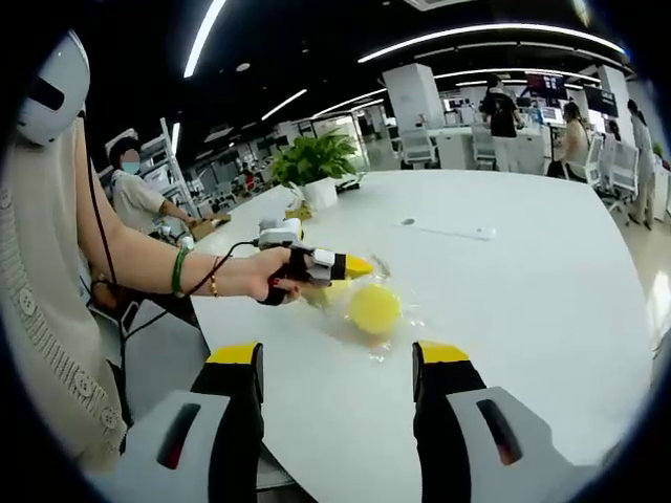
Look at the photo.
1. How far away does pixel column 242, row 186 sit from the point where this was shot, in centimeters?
Roughly 561.2cm.
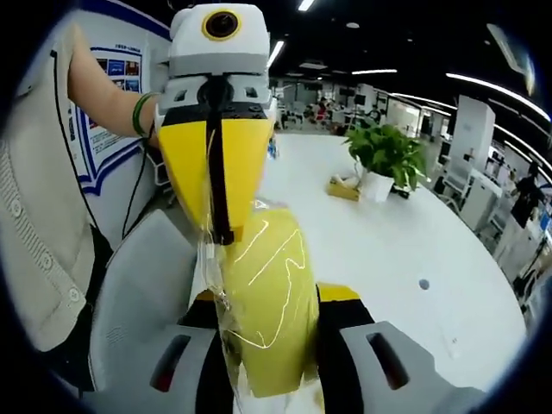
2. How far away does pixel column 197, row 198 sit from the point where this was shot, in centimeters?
Roughly 6.9cm.
